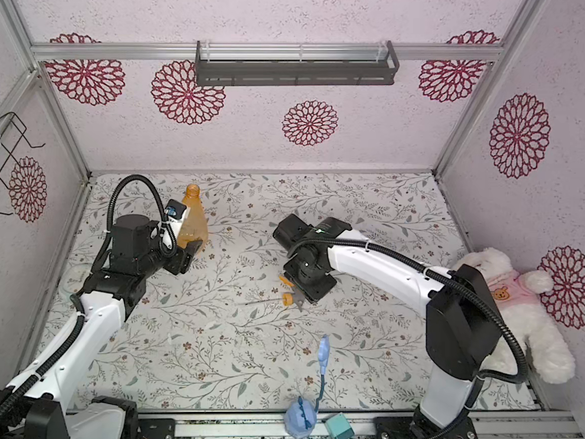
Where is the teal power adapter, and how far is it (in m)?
(342, 432), 0.743 m
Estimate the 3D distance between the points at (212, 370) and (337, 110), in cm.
78.6
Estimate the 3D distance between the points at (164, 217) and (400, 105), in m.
0.794
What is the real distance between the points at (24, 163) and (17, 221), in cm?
15.0
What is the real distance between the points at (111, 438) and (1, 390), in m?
0.263
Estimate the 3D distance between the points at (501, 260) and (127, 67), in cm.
106.3
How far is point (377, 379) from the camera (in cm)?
83.2
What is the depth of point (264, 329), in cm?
90.3
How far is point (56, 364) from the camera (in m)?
0.459
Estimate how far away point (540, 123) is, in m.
0.867
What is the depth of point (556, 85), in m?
0.820
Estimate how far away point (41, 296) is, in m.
1.014
